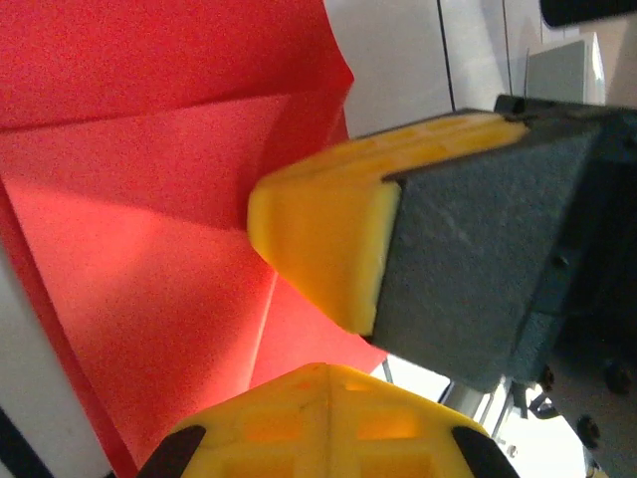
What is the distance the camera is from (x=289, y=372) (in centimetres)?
8.4

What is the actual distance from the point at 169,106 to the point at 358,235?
0.158ft

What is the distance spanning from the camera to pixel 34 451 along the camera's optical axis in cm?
6.8

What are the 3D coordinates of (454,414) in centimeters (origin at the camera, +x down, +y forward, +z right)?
(3.0, 6.8, 2.4)

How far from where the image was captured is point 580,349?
8.9 centimetres

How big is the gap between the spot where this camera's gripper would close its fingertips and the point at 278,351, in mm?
21

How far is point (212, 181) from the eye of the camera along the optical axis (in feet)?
0.300

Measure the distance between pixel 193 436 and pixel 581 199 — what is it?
0.275 ft

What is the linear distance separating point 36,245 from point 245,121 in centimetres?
5.3

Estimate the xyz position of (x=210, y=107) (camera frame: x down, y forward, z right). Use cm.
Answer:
(-3.1, 9.0, -2.4)

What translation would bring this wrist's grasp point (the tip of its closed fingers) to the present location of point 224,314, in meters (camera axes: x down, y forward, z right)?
(-0.016, 0.002, -0.024)

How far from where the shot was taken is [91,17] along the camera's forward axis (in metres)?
0.071

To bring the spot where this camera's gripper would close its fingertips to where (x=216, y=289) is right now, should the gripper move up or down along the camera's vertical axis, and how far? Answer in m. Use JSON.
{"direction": "up", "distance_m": 0.023}

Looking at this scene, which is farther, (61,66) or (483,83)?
(483,83)

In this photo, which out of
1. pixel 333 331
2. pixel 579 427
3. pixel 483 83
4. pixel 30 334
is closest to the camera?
pixel 30 334

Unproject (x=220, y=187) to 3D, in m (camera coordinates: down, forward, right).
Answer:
(-0.013, 0.093, -0.023)

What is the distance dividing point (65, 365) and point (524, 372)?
0.097m

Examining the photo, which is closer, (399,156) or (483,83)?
(399,156)

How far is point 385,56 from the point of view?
0.476 ft

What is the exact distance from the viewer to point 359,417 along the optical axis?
0.071m

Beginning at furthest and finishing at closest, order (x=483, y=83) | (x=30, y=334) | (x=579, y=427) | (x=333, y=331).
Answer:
(x=483, y=83), (x=333, y=331), (x=579, y=427), (x=30, y=334)

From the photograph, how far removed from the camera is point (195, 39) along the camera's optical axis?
3.40 inches

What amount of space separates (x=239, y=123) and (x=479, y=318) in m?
0.071

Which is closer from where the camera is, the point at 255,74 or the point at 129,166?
the point at 129,166

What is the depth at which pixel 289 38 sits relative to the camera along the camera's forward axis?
107mm

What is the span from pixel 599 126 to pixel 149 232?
89 millimetres

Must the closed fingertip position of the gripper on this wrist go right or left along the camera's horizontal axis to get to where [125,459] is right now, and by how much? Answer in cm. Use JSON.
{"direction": "left", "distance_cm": 4.0}
